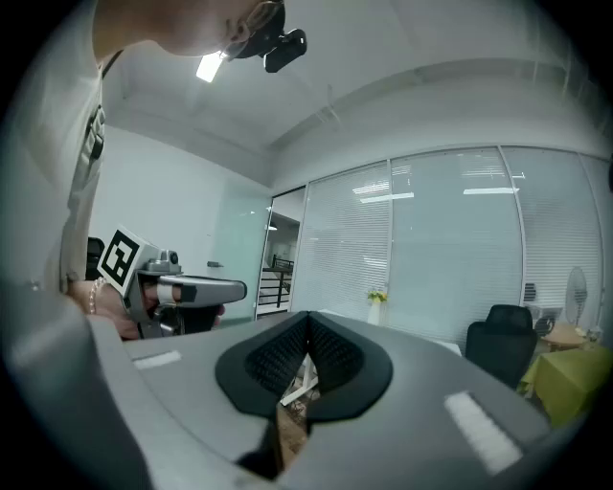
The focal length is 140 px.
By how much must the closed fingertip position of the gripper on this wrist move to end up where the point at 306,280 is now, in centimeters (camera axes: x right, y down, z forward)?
(-1.8, 40.2, 156.2)

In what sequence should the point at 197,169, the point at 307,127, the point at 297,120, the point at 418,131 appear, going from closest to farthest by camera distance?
the point at 418,131 < the point at 197,169 < the point at 297,120 < the point at 307,127

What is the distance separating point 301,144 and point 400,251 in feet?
8.09

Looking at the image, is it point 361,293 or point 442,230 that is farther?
point 361,293

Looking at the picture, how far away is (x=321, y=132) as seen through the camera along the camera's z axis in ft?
6.73

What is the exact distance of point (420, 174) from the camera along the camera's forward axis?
1.03m

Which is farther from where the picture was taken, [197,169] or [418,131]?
[197,169]

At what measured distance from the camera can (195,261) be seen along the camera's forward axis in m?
1.73

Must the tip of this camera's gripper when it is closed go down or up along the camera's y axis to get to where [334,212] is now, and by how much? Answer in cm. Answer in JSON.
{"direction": "up", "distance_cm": 39.0}

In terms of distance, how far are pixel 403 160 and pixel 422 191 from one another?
403mm

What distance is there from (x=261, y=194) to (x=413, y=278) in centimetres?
254.3

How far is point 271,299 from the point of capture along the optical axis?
295.2cm

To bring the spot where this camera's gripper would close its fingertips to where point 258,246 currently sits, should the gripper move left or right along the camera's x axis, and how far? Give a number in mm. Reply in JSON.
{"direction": "left", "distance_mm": 860}

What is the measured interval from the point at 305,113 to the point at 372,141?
1220 millimetres

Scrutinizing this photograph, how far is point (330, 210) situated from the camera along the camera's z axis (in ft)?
5.44

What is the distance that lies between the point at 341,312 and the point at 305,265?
69.3 cm

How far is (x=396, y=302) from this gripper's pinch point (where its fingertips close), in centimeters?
122.2

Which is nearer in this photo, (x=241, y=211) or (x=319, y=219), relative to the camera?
(x=319, y=219)

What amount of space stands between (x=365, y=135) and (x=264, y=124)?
179.2cm

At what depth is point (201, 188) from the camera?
178.7cm

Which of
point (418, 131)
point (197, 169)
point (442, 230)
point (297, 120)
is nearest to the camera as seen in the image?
point (442, 230)

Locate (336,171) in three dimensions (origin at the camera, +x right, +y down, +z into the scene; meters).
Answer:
(0.351, -0.871, 1.655)

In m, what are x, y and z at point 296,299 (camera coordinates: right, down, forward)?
(-0.144, 0.698, 1.702)

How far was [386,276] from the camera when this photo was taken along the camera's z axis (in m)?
1.09

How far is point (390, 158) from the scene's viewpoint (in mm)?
1226

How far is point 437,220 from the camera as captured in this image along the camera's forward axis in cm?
89.6

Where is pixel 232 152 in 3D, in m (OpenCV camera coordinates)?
(-1.357, -1.610, 2.165)
